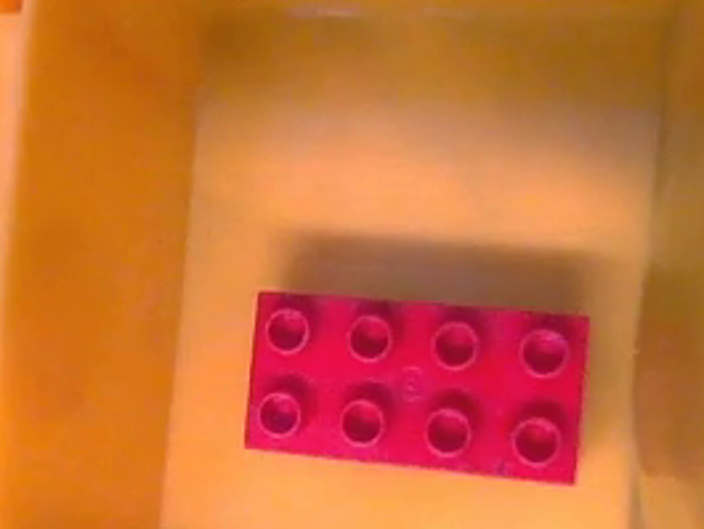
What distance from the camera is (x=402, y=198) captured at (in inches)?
8.79

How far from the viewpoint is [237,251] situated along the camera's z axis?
227 mm

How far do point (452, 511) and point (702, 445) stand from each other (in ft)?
0.265

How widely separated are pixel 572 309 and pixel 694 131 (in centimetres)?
5.2

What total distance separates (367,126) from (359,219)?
2.0cm

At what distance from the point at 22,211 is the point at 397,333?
7.6cm

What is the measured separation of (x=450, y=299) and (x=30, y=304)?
91mm

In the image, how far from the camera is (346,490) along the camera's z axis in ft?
0.716

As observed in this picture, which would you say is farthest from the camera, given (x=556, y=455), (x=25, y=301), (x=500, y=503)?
(x=500, y=503)

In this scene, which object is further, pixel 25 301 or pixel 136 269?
pixel 136 269

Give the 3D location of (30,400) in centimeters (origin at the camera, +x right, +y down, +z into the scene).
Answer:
(-5.2, 2.2, 16.4)

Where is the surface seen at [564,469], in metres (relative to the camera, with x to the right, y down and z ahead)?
(0.039, 0.038, 0.193)

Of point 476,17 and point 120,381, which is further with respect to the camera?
point 476,17

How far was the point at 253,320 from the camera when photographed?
0.225m

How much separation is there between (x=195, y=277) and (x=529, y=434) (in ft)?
0.265

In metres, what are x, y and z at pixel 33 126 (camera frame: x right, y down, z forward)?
(-0.050, -0.022, 0.161)

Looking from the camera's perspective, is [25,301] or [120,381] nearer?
[25,301]

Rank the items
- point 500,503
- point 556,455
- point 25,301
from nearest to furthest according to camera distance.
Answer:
1. point 25,301
2. point 556,455
3. point 500,503

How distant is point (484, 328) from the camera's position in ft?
0.651

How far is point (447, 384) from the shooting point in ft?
0.650

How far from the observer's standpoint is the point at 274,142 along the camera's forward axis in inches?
9.01

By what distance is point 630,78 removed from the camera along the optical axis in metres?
0.218

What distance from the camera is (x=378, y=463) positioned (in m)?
0.198
